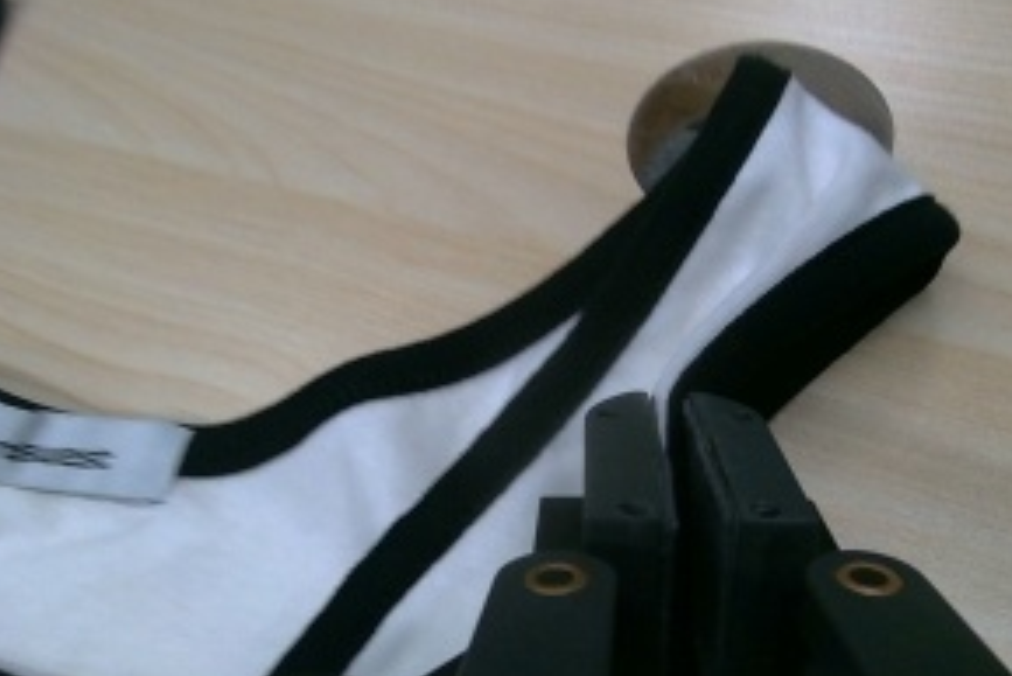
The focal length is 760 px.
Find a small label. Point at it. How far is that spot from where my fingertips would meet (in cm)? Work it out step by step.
Where the fingertips would meet: at (654, 450), depth ≈ 11.2 cm
Small label: at (26, 450), depth ≈ 14.1 cm
Ahead = object depth - fingertip depth = 14.1 - 11.2 = 2.9 cm
Right of the fingertips ≈ -11.4 cm
Down from the fingertips ≈ 0.2 cm
Total distance = √(ahead² + right² + down²) = √(2.9² + (-11.4)² + 0.2²) = 11.8 cm
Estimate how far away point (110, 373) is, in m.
0.15
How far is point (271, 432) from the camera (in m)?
0.14
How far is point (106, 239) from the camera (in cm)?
16.1
